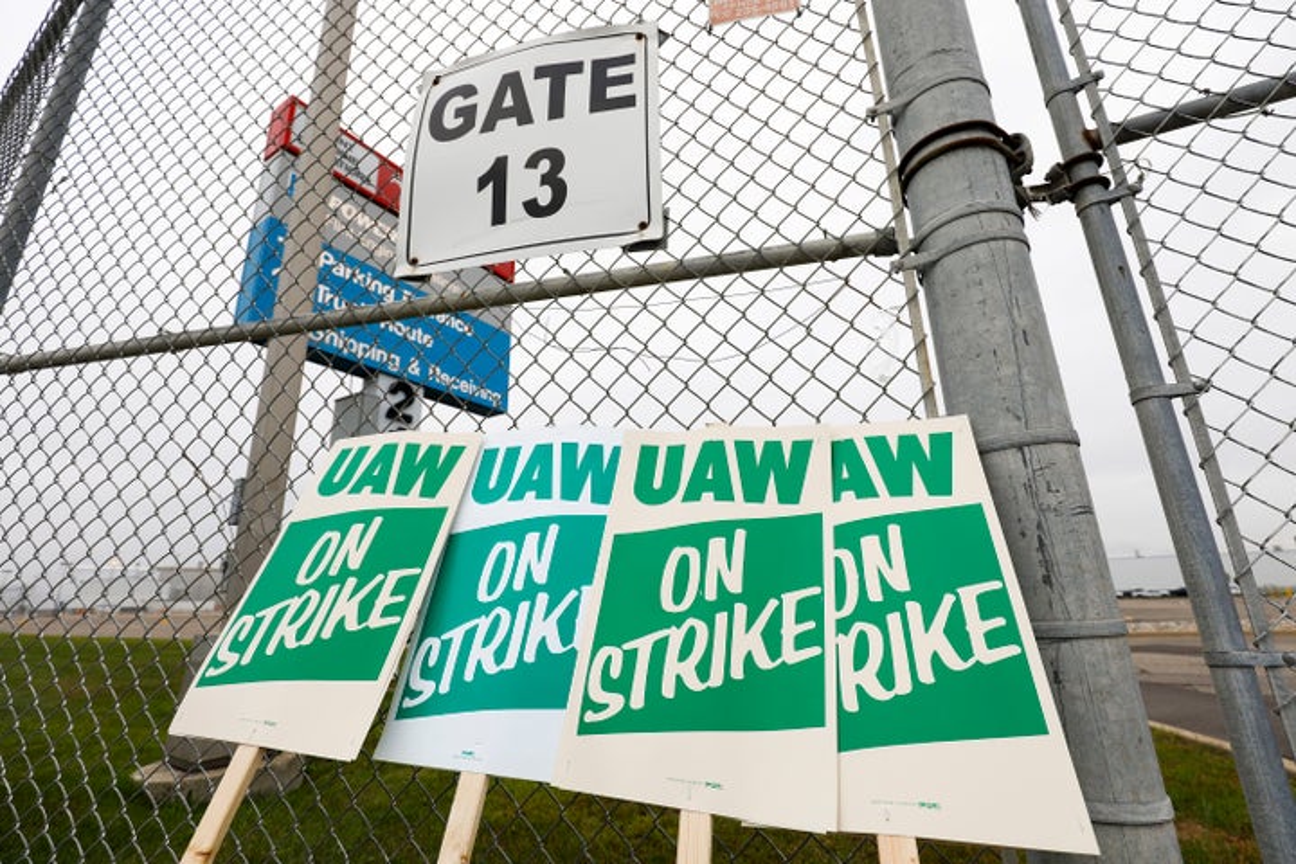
1. How long does the green uaw sign seen at (936, 652) measure from end to end? Report lengths in centimeters.
48
2. length the metal clamp on pole seen at (965, 242) please
Report lengths in centimeters.
19
